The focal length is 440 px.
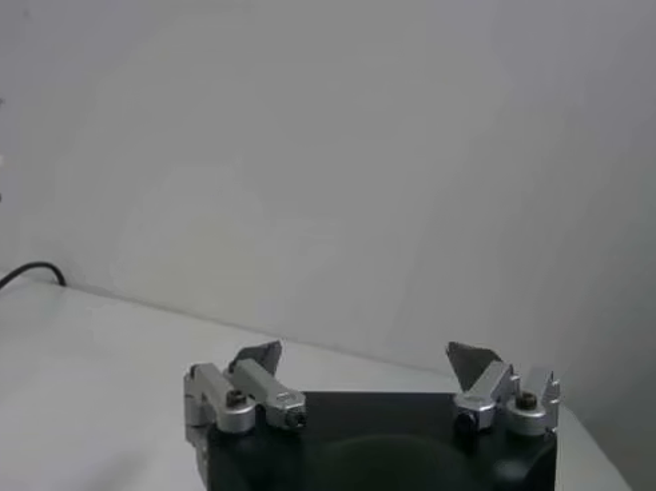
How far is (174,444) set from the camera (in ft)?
1.080

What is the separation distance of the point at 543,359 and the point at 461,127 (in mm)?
292

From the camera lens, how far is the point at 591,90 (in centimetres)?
45.6

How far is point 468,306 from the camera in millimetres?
514

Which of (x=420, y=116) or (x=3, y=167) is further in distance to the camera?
(x=3, y=167)

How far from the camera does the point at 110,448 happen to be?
1.028 feet

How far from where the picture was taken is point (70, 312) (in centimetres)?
51.0

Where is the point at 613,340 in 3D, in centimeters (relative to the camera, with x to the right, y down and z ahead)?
(33.7, 11.2, 49.7)

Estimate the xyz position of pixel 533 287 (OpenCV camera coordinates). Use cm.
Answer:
(24.0, 4.9, 50.0)

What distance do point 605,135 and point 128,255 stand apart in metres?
0.580

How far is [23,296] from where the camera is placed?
0.528 meters

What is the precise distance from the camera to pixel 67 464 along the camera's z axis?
29.4cm

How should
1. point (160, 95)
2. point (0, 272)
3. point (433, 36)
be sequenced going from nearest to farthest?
point (433, 36) < point (160, 95) < point (0, 272)

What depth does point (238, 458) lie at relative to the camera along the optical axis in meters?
0.128

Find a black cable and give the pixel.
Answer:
(39, 264)

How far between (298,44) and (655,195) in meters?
0.430

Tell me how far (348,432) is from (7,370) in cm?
37.1

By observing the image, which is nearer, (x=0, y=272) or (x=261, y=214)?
(x=261, y=214)
